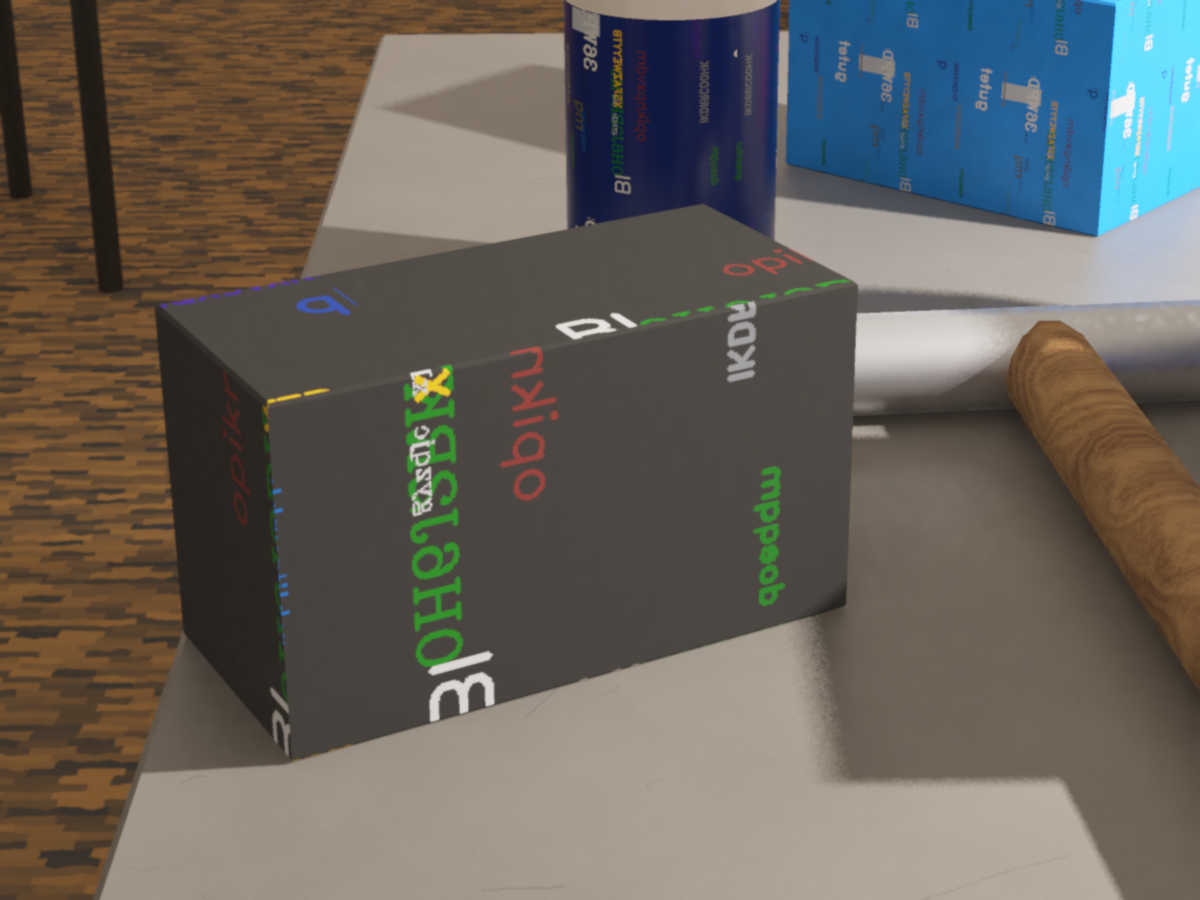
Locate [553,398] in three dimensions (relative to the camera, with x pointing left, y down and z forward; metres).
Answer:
(0.009, -0.010, 0.469)

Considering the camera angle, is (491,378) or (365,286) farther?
(365,286)

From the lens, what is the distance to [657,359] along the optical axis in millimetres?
478

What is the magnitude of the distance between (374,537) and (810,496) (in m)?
0.102

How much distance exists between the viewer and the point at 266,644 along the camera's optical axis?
46.8 cm

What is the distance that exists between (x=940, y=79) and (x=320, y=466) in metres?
0.384

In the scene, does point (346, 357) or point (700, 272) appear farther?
point (700, 272)

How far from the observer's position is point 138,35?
145.03 inches

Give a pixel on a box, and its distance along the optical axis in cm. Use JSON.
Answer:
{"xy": [505, 467], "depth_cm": 46.9}

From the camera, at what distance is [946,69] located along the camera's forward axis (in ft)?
2.531

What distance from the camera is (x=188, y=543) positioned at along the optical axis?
1.643ft

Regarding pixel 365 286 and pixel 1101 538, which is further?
pixel 1101 538

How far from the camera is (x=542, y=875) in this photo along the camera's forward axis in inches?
17.07

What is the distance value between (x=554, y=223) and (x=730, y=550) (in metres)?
0.286

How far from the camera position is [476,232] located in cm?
76.4

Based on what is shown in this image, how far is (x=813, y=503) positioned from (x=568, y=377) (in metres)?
0.072

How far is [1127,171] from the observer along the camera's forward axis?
0.757 metres

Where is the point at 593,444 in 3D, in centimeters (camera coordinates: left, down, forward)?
(0.1, -0.1, 47.8)
